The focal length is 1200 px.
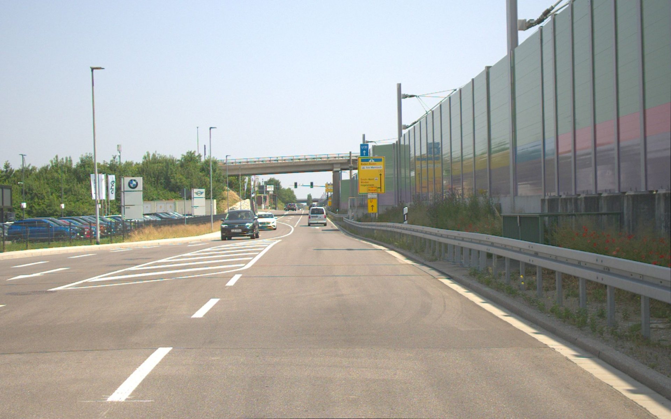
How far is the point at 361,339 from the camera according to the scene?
1250 cm

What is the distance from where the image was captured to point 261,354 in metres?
11.2

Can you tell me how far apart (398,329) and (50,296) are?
311 inches

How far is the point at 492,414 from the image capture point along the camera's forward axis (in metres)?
8.24

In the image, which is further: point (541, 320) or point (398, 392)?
point (541, 320)

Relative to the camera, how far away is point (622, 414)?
26.8 ft

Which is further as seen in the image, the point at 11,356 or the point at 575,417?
the point at 11,356

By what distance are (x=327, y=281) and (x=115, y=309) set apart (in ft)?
18.8

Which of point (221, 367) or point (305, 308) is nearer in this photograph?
point (221, 367)

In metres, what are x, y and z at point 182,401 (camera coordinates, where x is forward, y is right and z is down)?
(8.70, -1.09, 1.42)

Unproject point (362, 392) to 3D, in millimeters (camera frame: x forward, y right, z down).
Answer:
(9064, 219, 1408)

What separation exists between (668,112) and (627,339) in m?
10.9

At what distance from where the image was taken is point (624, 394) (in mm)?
9075

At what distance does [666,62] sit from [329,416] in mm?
15290

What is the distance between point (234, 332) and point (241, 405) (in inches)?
183

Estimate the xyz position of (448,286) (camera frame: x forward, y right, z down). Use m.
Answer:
(20.42, 1.97, 1.38)

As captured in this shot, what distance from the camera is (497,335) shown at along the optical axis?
42.6 ft

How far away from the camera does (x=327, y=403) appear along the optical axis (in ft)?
28.1

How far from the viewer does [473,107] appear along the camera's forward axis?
164ft

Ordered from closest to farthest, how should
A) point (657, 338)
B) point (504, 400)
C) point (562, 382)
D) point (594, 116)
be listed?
point (504, 400) → point (562, 382) → point (657, 338) → point (594, 116)

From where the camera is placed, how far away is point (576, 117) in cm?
2948

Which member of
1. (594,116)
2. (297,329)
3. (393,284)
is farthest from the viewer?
(594,116)

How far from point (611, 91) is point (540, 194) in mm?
9366
